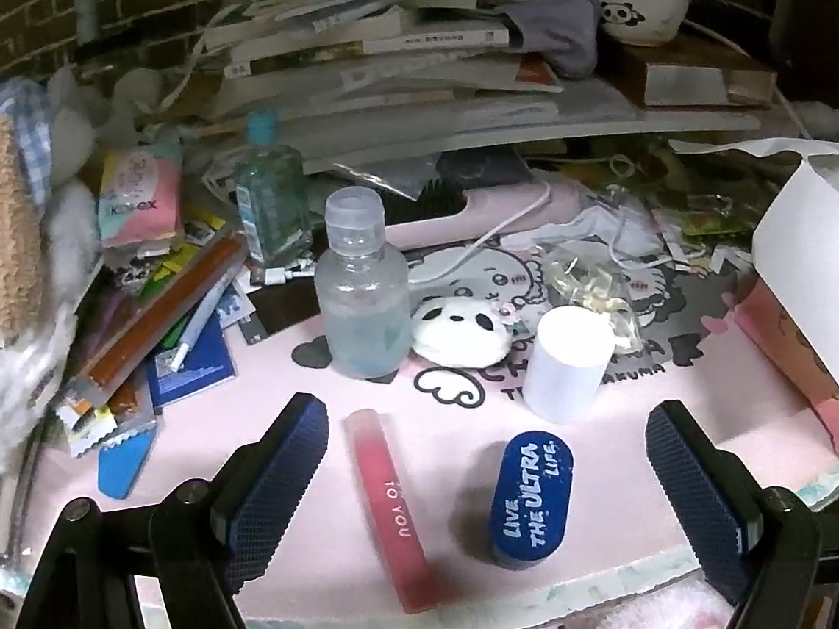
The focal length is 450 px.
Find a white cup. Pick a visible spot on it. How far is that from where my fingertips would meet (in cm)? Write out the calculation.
Where the fingertips would meet: pixel (481, 398), depth ≈ 13.1 cm
White cup: pixel (568, 364), depth ≈ 20.5 cm
Forward = object depth − fingertip depth = 20.5 − 13.1 = 7.4 cm
Right of the fingertips ≈ 4.0 cm
Down from the fingertips ≈ 0.4 cm
Straight-line distance = √(forward² + right² + down²) = √(7.4² + 4.0² + 0.4²) = 8.4 cm
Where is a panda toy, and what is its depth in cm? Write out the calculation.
Pixel: (461, 331)
Edge pixels: (462, 296), (462, 368)
Size in pixels = 368 − 296 = 72 px
Physical size ≈ 4.1 cm
Distance = focal length × physical size / size in pixels = 450 × 4.1 / 72 = 25.6 cm
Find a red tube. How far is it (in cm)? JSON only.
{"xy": [387, 508], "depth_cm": 17.6}
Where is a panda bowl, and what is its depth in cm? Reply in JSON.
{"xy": [641, 12], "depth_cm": 34.9}
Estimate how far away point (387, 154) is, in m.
0.328
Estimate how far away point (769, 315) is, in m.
0.280
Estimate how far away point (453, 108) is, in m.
0.340
